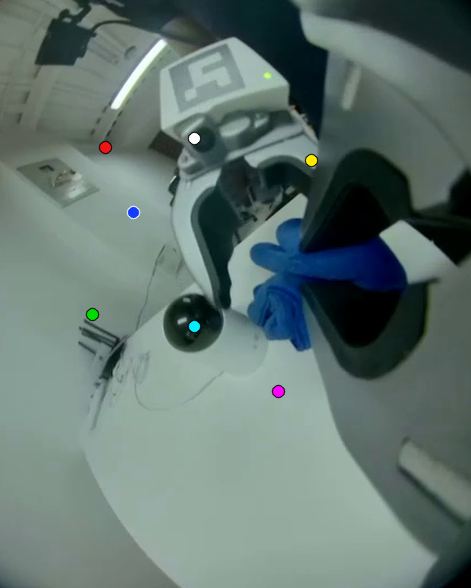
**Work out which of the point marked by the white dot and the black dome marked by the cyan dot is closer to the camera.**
the point marked by the white dot

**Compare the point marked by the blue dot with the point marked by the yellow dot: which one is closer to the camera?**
the point marked by the yellow dot

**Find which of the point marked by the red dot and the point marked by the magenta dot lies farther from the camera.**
the point marked by the red dot

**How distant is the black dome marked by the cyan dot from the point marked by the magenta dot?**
about 109mm

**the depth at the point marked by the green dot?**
about 796mm

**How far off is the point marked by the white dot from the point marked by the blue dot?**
about 1554mm

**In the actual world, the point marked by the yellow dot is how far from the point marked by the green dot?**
about 1163mm

